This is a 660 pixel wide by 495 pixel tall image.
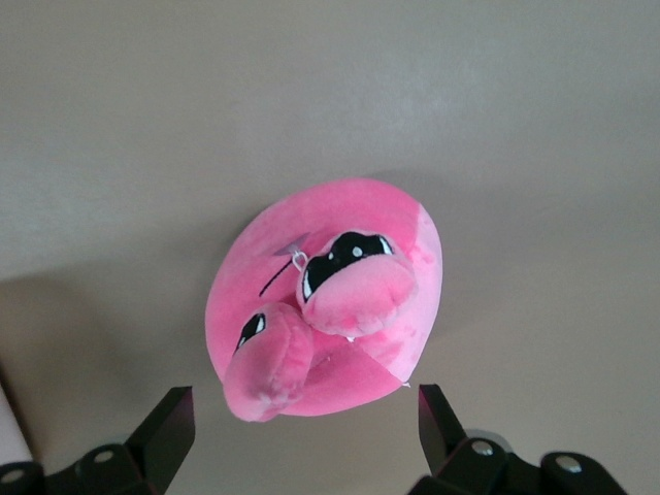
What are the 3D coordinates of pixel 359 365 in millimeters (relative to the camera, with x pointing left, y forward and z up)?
(-15, 218, -63)

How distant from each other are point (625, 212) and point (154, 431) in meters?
0.407

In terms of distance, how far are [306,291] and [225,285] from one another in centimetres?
8.1

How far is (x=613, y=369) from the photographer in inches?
15.25

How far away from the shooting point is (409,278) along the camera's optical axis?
184mm

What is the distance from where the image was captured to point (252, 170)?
1.121 feet

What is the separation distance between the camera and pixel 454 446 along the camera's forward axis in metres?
0.112

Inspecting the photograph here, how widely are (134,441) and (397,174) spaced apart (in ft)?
0.930

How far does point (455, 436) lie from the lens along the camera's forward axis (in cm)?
11.4

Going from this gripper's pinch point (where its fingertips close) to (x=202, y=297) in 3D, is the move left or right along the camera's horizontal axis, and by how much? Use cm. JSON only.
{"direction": "left", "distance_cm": 10.7}

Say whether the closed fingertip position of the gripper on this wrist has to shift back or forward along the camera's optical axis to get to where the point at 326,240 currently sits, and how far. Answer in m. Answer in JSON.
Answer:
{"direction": "forward", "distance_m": 0.054}

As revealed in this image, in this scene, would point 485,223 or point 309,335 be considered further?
point 485,223

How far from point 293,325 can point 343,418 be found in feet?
0.783

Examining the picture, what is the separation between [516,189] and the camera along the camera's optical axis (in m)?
0.350

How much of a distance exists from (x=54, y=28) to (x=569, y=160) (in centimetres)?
44.2

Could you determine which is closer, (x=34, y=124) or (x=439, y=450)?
(x=439, y=450)

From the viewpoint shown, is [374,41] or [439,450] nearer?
[439,450]

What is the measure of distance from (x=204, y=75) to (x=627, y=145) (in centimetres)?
36.6

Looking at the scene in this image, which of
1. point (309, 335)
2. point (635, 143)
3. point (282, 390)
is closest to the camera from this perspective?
point (282, 390)

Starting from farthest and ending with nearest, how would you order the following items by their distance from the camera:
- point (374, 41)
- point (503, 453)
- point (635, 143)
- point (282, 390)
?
1. point (635, 143)
2. point (374, 41)
3. point (282, 390)
4. point (503, 453)

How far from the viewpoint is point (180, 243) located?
0.353 meters

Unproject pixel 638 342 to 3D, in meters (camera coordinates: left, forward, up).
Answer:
(-0.296, 0.382, -0.091)

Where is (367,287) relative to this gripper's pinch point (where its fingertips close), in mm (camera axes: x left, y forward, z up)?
(-27, 16, 43)

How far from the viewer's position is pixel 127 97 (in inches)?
12.90

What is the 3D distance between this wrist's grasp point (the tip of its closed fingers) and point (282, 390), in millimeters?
13

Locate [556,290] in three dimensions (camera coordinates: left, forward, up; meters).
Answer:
(-0.209, 0.370, -0.038)

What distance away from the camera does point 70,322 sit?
1.197ft
